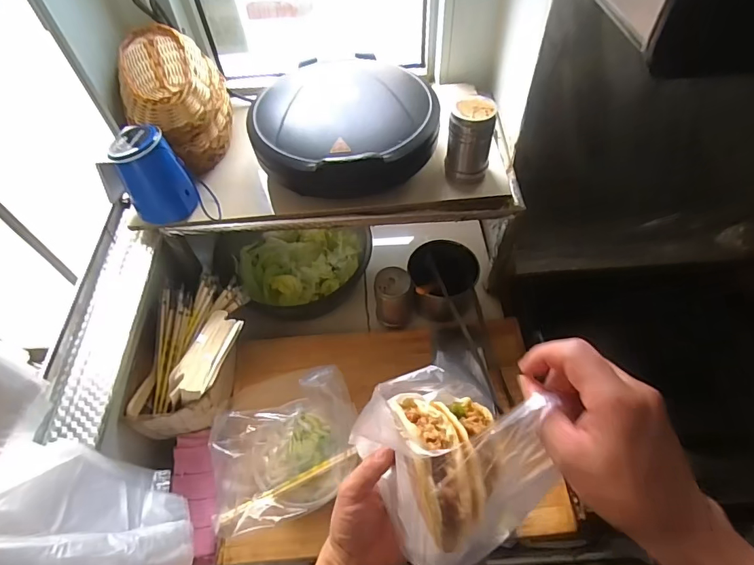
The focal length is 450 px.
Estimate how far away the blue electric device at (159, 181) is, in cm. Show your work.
Opposite edges: (127, 125), (178, 222)
Real span ≈ 15.4 cm
Span in the image = √((178 − 127)² + (222 − 125)²) = 110 px
Depth = focal length × real span / span in the image = 450 × 15.4 / 110 = 63.0 cm
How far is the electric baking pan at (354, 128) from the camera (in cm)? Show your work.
Opposite edges: (245, 125), (439, 125)
Real span ≈ 29.6 cm
Span in the image = 439 − 245 = 194 px
Depth = focal length × real span / span in the image = 450 × 29.6 / 194 = 68.7 cm
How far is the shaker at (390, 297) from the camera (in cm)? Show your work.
Opposite edges: (393, 266), (393, 329)
Real span ≈ 11.0 cm
Span in the image = 329 − 266 = 63 px
Depth = focal length × real span / span in the image = 450 × 11.0 / 63 = 78.6 cm
